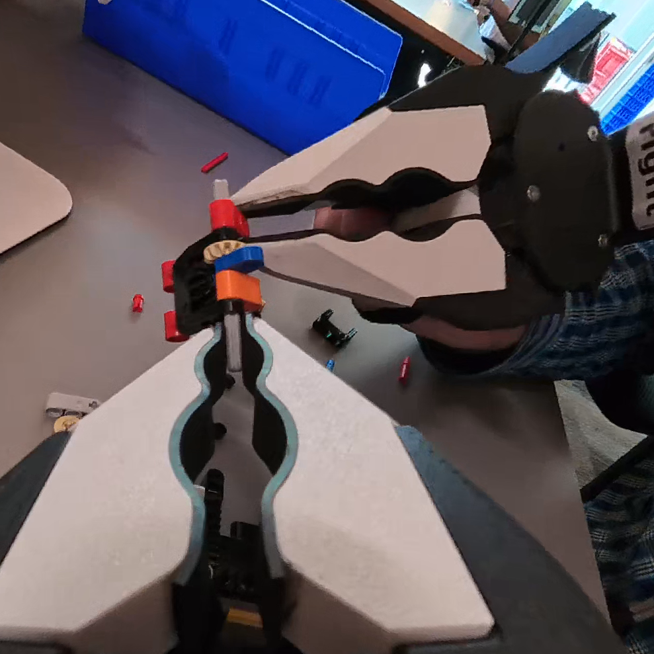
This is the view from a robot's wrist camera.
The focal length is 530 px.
- Which is at a greater distance from the camera, the grey axle located at [234, 346] or the blue bin located at [240, 35]?
- The blue bin.
- How far from the camera would you say the surface at [116, 289] is?
- Around 28.4 centimetres.
- For the surface at [55, 69] and the red connector located at [225, 215], which is farther from the camera?
- The surface at [55, 69].
- I'd like to know the distance between the grey axle located at [234, 346] and the red connector located at [225, 215].
- Around 4.1 centimetres.
- Which is farther away in this picture, the surface at [174, 524] or the surface at [269, 355]?
- The surface at [269, 355].
